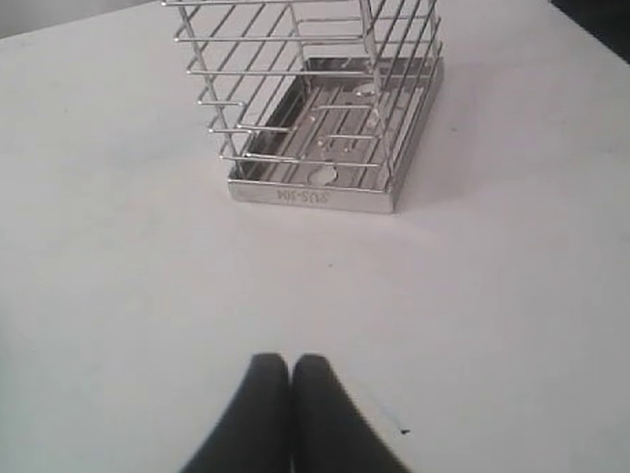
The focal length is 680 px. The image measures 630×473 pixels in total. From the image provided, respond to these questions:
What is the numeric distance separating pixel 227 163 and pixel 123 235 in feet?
0.291

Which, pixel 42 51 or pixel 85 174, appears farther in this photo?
pixel 42 51

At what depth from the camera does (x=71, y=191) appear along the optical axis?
46.8 cm

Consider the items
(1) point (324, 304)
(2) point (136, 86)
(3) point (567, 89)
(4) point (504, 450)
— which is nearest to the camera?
(4) point (504, 450)

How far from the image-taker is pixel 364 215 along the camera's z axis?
0.399m

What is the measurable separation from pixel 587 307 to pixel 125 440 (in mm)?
218

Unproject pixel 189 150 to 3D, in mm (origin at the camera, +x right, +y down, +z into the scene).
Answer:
(-91, -62, 485)

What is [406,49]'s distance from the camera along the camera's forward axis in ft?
1.734

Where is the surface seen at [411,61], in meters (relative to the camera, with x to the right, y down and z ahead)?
(0.071, -0.130, 0.506)

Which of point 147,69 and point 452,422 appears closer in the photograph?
point 452,422

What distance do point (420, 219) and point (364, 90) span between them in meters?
0.147

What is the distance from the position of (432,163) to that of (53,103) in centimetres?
34.5

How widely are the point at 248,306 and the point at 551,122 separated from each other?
22.6 centimetres

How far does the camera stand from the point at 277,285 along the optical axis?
365 mm

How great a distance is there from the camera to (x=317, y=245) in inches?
15.15

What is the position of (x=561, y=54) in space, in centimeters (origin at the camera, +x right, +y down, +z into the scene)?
(17.4, -12.9, 49.3)

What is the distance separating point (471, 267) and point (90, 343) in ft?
0.658

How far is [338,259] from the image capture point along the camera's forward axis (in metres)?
0.373

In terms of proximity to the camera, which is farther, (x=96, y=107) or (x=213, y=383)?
(x=96, y=107)

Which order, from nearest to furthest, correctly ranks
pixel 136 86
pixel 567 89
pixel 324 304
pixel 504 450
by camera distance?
pixel 504 450 < pixel 324 304 < pixel 567 89 < pixel 136 86

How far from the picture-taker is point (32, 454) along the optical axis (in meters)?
0.306

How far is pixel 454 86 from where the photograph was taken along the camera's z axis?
1.595ft

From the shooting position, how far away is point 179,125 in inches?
20.26
